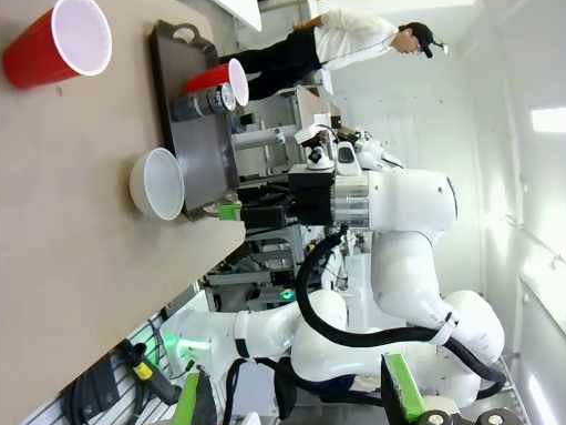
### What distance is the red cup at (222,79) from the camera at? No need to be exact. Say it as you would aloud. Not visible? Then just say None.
Seventy-five centimetres

